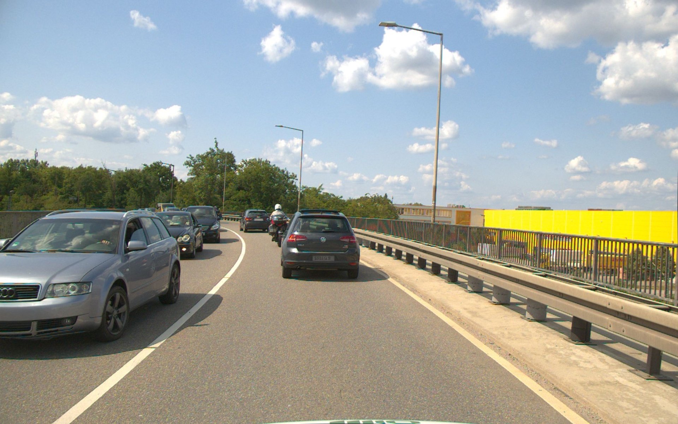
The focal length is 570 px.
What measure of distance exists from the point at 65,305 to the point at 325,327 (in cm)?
317

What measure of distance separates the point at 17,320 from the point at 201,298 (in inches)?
163

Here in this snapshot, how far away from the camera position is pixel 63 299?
6.00 meters

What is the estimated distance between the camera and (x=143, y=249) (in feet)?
24.3

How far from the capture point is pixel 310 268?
11.7 meters

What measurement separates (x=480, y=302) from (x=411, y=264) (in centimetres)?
629

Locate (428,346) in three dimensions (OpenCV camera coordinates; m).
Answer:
(0.97, 1.51, 6.54)

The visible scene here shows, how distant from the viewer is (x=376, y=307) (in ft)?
30.5

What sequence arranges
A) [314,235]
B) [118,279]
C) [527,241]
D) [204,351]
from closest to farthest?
[204,351], [118,279], [314,235], [527,241]

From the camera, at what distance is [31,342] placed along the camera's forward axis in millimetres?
6258

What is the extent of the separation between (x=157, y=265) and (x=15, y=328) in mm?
2399

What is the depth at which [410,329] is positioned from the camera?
7605 millimetres

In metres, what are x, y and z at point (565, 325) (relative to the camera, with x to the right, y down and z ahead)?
(2.85, 1.44, 7.36)

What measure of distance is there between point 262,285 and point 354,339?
16.6ft

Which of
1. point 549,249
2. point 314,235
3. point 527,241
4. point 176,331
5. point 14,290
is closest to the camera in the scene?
point 14,290

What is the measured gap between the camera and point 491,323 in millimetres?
7664

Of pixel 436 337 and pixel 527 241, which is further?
pixel 527 241

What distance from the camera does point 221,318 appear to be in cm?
804

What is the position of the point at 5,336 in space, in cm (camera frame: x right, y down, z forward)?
(-349, 126, 586)

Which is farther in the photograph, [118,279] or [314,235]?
[314,235]

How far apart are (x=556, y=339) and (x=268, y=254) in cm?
1358

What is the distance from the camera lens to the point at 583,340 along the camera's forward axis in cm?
634

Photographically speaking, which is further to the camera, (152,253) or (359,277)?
(359,277)
